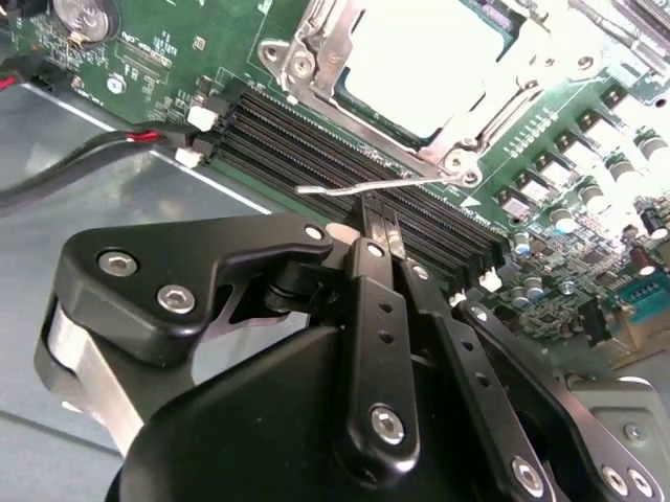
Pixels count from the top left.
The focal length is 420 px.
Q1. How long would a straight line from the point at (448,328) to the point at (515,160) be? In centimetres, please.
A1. 9.8 cm.

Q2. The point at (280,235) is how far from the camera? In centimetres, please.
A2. 10.6 cm.

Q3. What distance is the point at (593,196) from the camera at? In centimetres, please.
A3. 16.3 cm.

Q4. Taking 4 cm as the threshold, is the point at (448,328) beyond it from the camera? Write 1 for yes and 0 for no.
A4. 1

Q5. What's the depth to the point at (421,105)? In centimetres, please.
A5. 14.9 cm.

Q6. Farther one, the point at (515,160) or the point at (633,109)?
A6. The point at (515,160).

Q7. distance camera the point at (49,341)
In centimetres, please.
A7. 7.5 cm.

